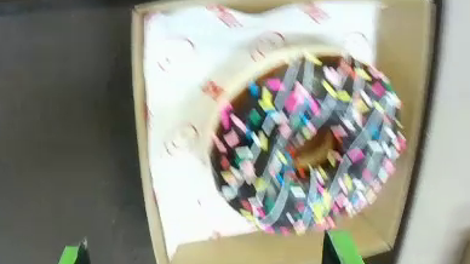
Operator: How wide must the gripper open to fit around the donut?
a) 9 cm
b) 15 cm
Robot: a
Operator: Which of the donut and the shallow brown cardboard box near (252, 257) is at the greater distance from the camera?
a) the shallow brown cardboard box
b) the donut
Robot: a
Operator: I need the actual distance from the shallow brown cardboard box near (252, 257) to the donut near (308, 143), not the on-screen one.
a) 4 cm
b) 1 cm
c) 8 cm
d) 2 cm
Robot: c
